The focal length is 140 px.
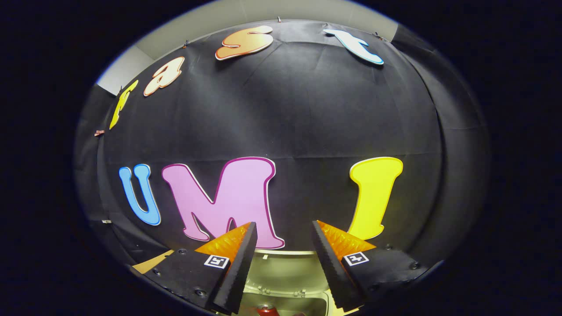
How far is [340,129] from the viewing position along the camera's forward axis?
27.1 centimetres

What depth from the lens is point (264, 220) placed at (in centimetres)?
30.1

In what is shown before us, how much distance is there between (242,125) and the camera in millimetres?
282

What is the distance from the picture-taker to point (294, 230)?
306 mm

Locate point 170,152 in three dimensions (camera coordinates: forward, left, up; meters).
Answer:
(0.294, 0.302, 0.032)

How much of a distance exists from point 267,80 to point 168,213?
1.742ft

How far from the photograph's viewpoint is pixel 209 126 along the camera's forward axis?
285 millimetres

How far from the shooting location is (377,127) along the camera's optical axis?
0.27 metres

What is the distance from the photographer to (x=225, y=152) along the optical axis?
0.29 metres

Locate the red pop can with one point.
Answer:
[265, 310]

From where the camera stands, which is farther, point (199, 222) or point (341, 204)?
point (199, 222)

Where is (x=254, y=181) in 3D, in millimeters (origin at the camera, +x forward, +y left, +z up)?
(288, 55, -45)

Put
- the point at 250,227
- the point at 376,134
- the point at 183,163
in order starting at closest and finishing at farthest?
the point at 250,227 → the point at 376,134 → the point at 183,163

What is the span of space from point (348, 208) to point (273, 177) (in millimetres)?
196

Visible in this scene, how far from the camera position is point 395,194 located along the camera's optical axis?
0.918ft

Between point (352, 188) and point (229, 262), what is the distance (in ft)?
0.95

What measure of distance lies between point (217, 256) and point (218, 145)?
0.27m

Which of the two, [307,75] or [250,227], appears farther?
[307,75]
